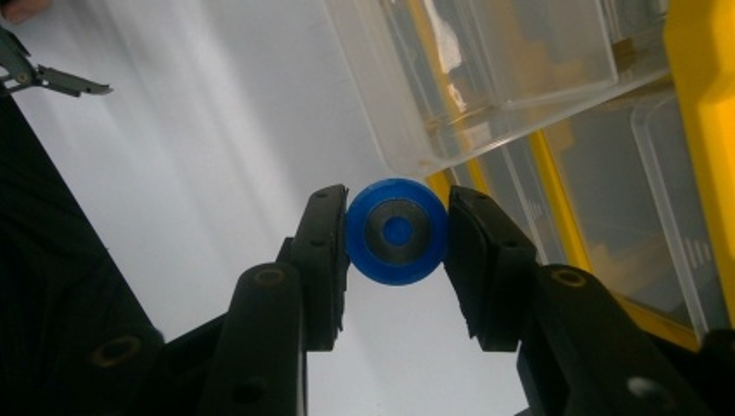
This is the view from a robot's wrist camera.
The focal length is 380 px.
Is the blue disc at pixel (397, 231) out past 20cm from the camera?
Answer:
no
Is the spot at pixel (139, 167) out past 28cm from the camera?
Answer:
yes
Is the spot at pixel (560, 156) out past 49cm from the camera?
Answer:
no
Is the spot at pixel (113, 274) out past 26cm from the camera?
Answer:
yes
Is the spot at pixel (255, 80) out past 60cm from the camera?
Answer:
no
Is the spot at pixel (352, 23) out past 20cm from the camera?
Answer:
yes
